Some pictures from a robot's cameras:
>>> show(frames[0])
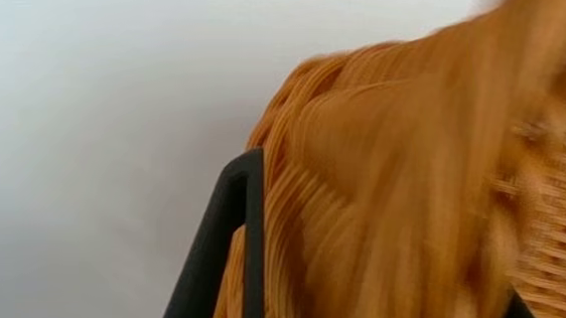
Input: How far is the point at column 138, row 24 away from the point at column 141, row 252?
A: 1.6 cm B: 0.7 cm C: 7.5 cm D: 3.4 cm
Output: C
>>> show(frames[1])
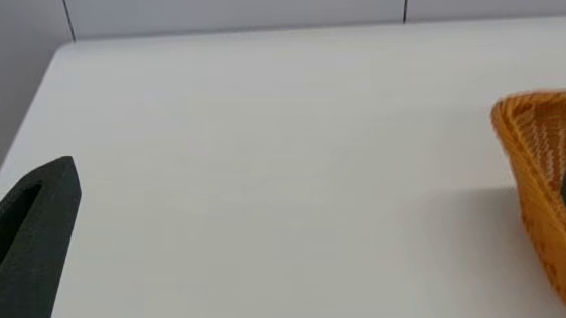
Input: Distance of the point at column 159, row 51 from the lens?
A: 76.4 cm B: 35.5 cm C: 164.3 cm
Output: A
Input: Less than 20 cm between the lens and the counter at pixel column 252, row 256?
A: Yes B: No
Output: B
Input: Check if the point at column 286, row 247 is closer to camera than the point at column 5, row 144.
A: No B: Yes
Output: B
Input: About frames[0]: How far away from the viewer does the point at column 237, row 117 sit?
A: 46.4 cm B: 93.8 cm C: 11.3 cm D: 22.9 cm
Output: D
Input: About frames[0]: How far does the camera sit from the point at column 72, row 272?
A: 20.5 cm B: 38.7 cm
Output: A
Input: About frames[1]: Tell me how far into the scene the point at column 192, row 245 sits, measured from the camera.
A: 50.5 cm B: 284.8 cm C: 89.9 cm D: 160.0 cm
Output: A
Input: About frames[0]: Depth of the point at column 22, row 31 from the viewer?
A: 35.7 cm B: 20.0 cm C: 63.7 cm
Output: B
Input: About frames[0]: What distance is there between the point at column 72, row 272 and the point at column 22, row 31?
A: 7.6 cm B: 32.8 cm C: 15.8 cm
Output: A
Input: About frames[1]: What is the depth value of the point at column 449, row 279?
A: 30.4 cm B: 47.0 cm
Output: B
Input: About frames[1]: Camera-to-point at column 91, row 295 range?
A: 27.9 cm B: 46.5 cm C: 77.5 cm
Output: B
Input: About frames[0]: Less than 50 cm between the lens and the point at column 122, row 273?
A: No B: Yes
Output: B
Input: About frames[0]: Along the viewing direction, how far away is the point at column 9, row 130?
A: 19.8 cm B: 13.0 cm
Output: A
